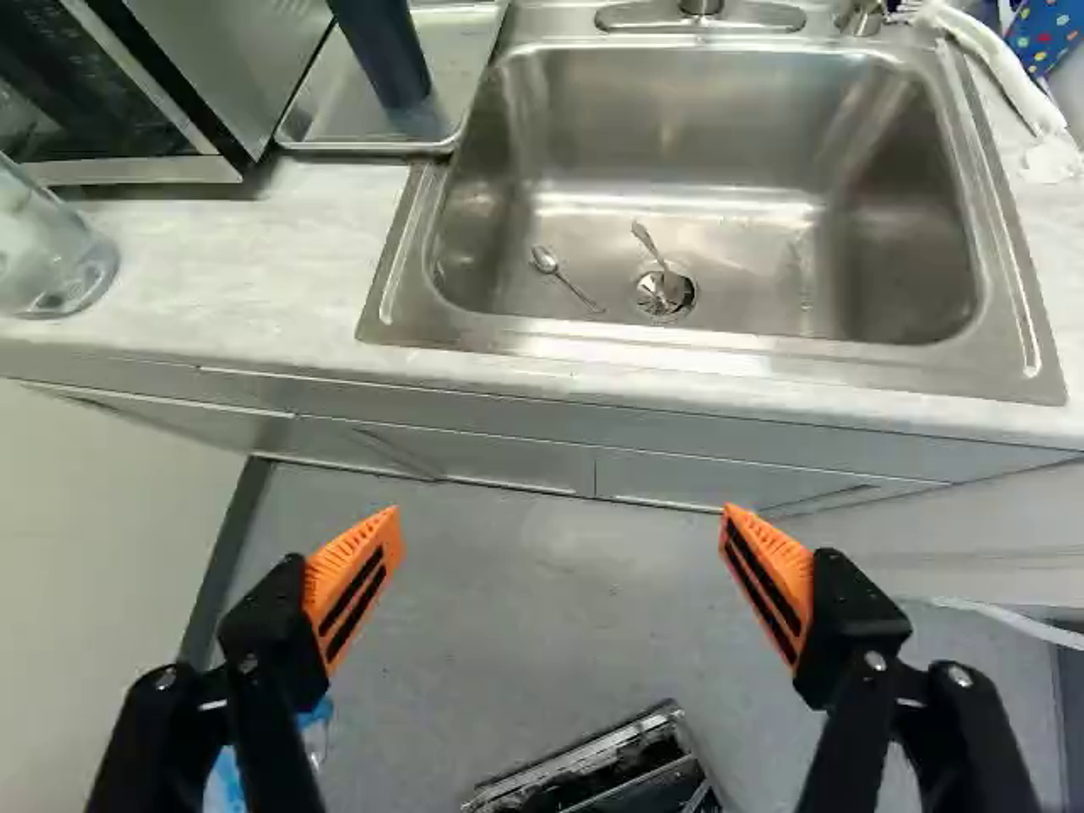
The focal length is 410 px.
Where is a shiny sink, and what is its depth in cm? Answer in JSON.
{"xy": [744, 153], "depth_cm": 59.5}
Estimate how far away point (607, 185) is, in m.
0.663
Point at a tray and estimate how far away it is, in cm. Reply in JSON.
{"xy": [466, 51], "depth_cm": 51.9}
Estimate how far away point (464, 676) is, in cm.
108.0
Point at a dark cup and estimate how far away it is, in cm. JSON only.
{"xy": [385, 48], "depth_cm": 43.4}
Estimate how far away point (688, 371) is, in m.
0.358
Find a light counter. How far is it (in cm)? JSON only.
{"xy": [219, 254], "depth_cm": 45.8}
